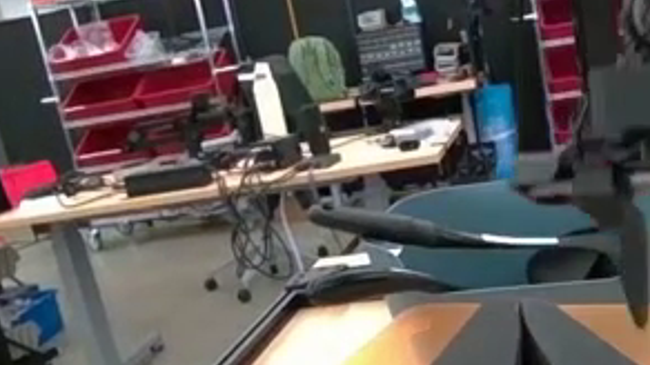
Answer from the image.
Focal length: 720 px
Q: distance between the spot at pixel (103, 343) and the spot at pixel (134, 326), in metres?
The distance is about 0.63 metres.
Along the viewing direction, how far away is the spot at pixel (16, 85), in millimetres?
It's about 5037 millimetres away.
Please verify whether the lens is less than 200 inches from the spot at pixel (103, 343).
Yes
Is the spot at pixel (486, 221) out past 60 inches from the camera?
No
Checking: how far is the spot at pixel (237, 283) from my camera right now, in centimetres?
It's about 380 centimetres away.
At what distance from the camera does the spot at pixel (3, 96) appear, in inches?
I'd say 200 inches.
